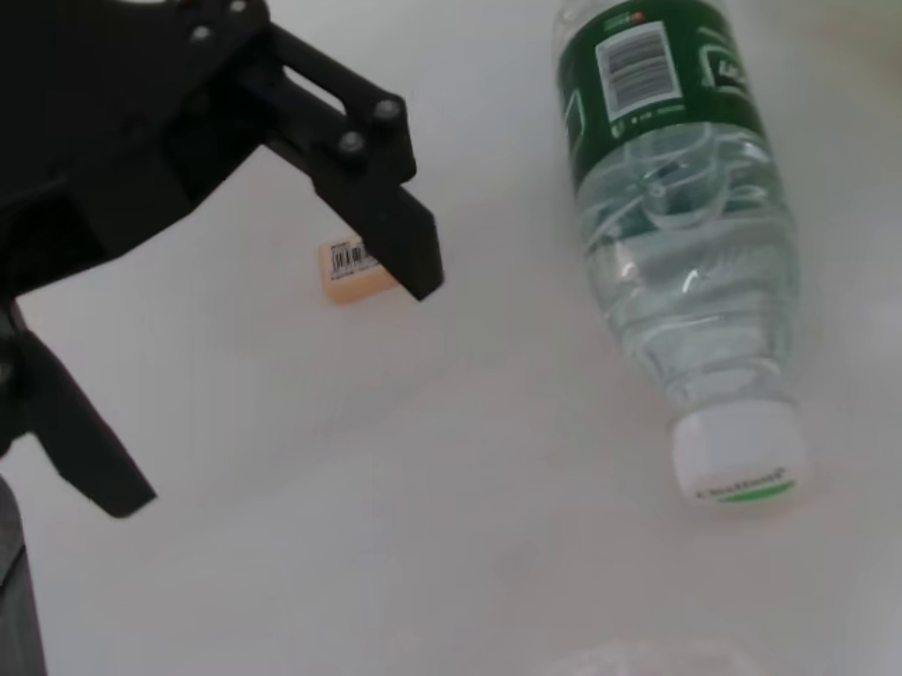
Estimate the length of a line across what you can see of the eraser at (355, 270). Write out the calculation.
True span ≈ 2.2 cm
Endpoints: (345, 241), (364, 297)
Span in pixels = √((364 − 345)² + (297 − 241)²) = 59 px
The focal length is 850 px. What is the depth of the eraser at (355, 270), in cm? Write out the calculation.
Distance = focal length × true span ÷ span in pixels = 850 × 2.2 ÷ 59 = 31.7 cm
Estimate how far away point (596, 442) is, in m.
0.264
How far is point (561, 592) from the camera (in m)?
0.245
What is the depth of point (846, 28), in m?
0.314
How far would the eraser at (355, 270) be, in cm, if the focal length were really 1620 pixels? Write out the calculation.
Distance = focal length × true span ÷ span in pixels = 1620 × 2.2 ÷ 59 = 60.4 cm
